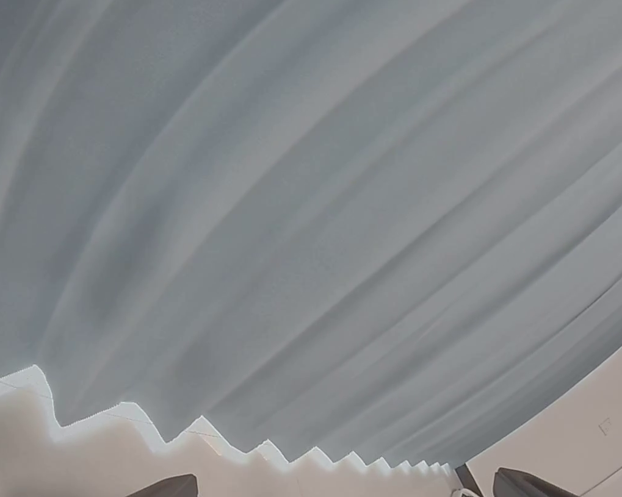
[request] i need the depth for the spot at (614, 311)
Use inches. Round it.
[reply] 36 inches
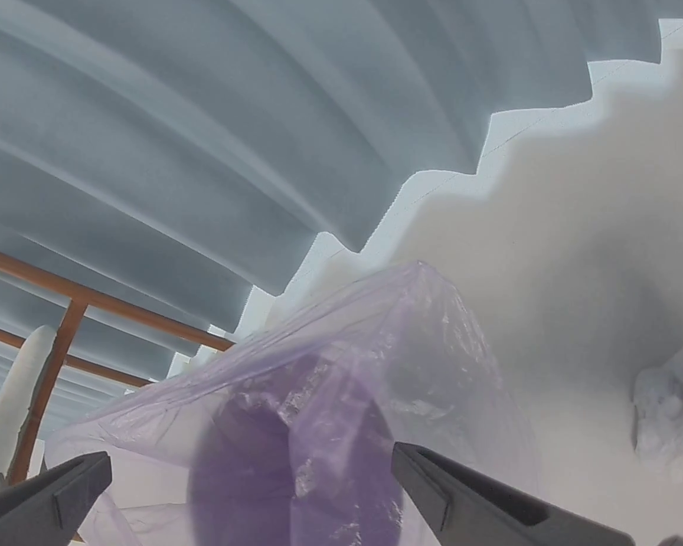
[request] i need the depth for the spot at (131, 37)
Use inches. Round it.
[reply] 10 inches
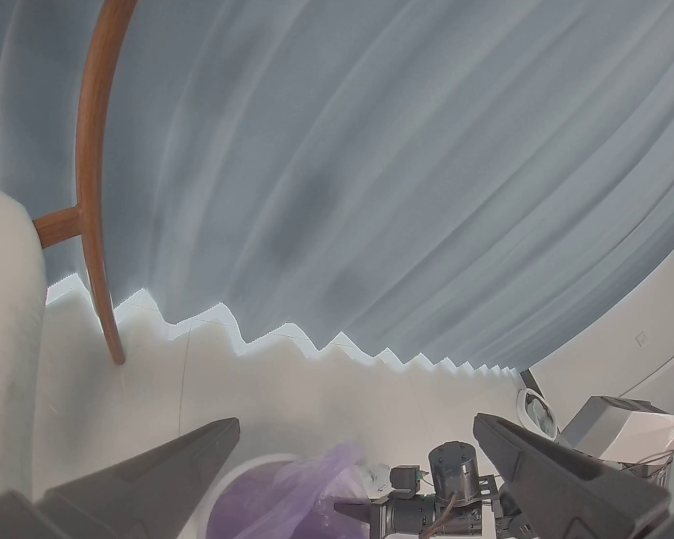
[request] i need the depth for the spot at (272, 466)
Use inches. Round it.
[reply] 11 inches
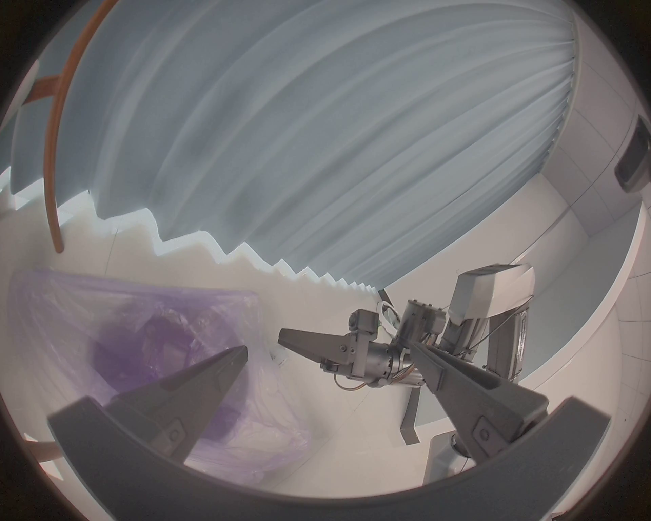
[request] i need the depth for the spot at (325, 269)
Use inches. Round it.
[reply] 42 inches
